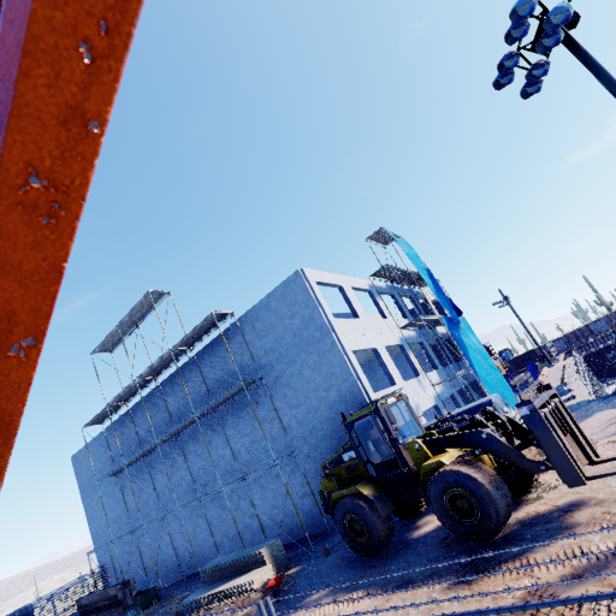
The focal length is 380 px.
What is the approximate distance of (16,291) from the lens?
44 cm

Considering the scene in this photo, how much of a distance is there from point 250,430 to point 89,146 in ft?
70.8

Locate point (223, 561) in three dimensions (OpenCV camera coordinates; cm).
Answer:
(-380, 1129, 1637)

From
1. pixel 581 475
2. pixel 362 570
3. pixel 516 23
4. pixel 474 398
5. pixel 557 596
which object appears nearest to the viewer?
pixel 557 596

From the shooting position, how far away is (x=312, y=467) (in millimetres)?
18482

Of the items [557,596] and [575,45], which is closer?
[557,596]

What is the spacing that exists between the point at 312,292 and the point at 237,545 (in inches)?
587

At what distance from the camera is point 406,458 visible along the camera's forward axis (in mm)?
12052

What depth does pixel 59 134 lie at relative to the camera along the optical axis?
39 cm

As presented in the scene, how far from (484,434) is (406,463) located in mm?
2777

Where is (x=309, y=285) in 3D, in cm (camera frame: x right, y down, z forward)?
(3, -103, 1907)

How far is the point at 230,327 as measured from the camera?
2098cm

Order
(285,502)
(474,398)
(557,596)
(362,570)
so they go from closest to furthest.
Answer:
(557,596) → (362,570) → (285,502) → (474,398)

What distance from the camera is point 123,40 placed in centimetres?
39

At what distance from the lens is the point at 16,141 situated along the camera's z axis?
367 millimetres

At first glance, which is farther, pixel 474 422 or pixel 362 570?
pixel 362 570

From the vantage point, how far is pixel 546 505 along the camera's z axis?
10.4 m

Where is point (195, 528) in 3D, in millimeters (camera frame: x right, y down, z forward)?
(-7021, 13760, 22856)

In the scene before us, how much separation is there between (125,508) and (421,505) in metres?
23.3

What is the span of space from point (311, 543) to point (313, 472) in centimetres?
319

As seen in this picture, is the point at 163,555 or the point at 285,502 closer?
the point at 285,502

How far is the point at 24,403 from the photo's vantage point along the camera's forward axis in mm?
528

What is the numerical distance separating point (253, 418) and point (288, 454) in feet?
10.2
